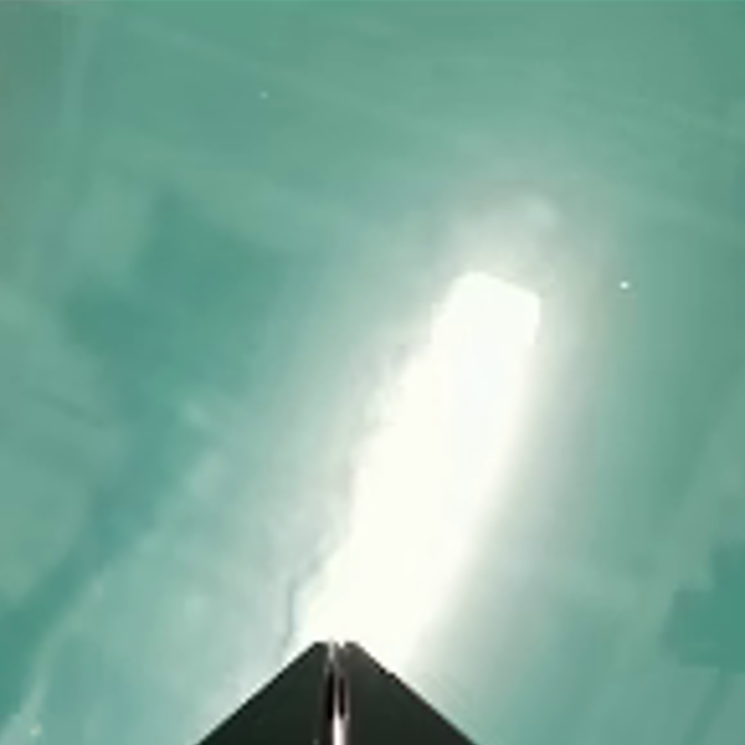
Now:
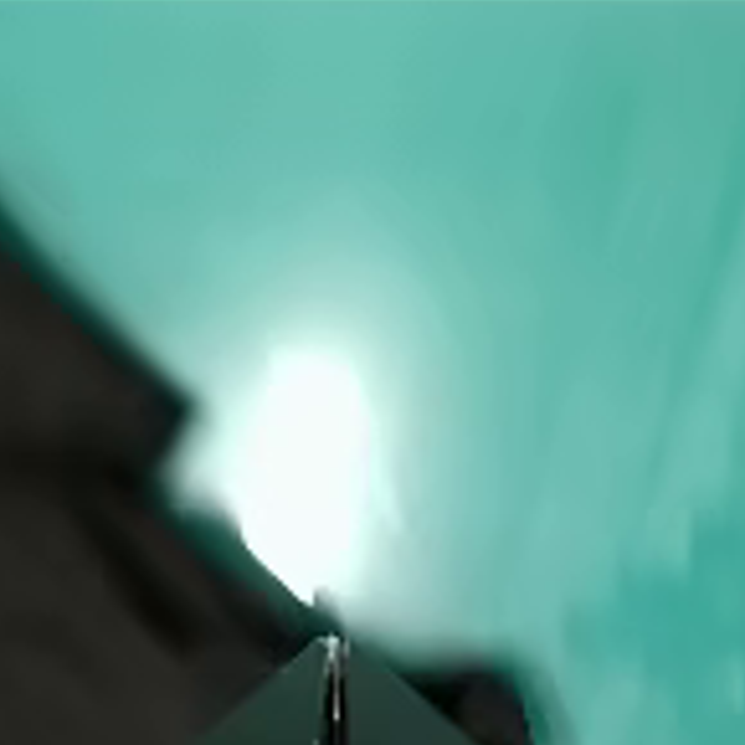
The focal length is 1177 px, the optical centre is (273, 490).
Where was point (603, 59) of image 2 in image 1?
out of view
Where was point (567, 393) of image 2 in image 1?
out of view
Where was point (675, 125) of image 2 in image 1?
out of view
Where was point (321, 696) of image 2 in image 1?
on the gripper
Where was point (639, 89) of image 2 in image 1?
out of view
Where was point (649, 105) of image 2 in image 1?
out of view
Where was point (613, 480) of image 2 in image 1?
out of view
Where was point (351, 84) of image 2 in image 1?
out of view
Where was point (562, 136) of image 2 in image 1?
out of view
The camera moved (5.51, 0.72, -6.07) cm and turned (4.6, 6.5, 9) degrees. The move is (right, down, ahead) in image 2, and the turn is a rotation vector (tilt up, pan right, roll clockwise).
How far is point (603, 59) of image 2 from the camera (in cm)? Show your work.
Match in image 1: out of view, so can't triangulate
Depth by eye ~ 36.5 cm
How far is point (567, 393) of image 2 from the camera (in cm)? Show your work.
Match in image 1: out of view, so can't triangulate
Depth by eye ~ 38.4 cm
